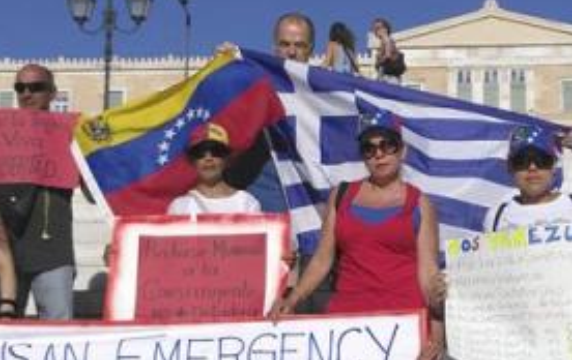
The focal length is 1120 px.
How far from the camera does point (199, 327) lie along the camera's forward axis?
4.66m

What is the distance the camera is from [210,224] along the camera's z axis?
5447mm

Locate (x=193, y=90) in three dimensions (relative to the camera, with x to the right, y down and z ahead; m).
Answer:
(-0.55, -0.53, 6.69)

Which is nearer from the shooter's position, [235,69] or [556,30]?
[235,69]

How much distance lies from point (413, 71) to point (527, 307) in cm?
6209

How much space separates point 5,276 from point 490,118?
311 cm

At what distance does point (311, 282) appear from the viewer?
15.8ft

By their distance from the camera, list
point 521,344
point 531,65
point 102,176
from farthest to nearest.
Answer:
point 531,65 → point 102,176 → point 521,344

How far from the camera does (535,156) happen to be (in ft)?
15.0

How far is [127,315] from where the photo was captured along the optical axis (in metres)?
5.34

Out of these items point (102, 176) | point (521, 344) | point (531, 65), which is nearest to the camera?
point (521, 344)

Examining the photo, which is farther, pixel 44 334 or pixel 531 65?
pixel 531 65

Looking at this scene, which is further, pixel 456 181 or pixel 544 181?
pixel 456 181

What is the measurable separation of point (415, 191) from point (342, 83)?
6.33 feet

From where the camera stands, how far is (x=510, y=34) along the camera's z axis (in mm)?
68189

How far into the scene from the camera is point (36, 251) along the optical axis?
5645 millimetres

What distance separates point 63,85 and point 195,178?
62769 mm

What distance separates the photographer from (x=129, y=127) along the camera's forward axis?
6615 millimetres

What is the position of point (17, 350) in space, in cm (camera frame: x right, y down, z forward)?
(-113, 72, 470)

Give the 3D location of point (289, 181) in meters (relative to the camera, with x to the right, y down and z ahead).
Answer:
(0.02, 0.01, 6.70)

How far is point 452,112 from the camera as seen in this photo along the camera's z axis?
6.77 meters

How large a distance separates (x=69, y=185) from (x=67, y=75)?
207 ft

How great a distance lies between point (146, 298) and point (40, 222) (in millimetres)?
771
